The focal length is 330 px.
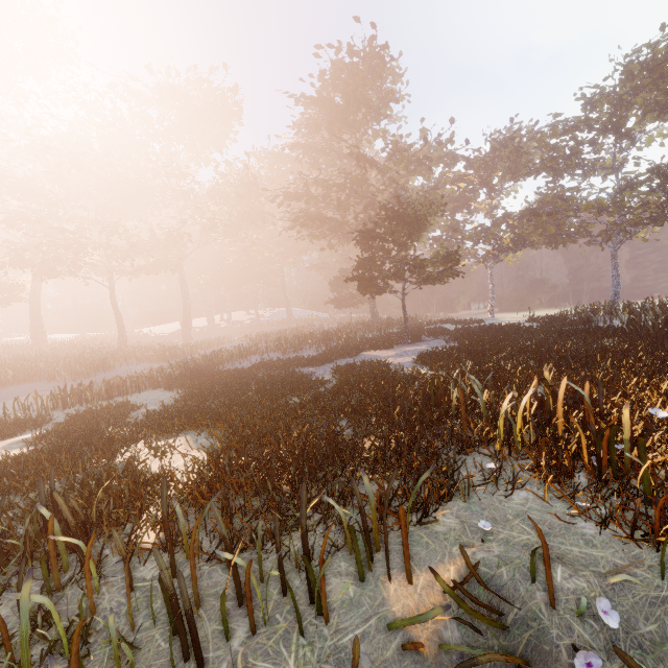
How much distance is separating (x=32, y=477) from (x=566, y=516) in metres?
9.68

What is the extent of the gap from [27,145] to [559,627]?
4945 centimetres

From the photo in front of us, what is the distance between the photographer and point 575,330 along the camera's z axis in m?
16.7

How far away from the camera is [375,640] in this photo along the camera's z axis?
3.01 m

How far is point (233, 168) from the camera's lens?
208 feet

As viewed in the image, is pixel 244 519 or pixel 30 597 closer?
pixel 30 597

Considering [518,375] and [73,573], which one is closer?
[73,573]

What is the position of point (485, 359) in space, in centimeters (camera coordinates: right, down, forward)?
(540, 91, 1188)

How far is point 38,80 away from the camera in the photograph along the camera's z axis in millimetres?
38875

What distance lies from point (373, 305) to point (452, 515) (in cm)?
3413

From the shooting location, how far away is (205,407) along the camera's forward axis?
11008 millimetres

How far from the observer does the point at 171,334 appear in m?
60.5

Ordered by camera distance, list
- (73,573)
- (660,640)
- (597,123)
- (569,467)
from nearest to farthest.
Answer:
1. (660,640)
2. (73,573)
3. (569,467)
4. (597,123)

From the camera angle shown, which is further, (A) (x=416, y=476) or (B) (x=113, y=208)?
(B) (x=113, y=208)

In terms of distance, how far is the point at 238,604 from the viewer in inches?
134

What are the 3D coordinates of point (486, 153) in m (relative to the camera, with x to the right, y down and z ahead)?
(16.94, -19.95, 37.00)

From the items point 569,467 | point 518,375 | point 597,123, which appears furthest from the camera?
point 597,123

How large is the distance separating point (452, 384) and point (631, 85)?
30915 mm

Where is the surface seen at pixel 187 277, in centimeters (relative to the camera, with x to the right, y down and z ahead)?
(-2936, -1139, 6688)

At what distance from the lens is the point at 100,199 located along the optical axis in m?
39.5

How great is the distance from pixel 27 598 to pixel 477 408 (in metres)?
7.80

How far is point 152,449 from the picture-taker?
765cm

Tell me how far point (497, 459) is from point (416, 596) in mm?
2732
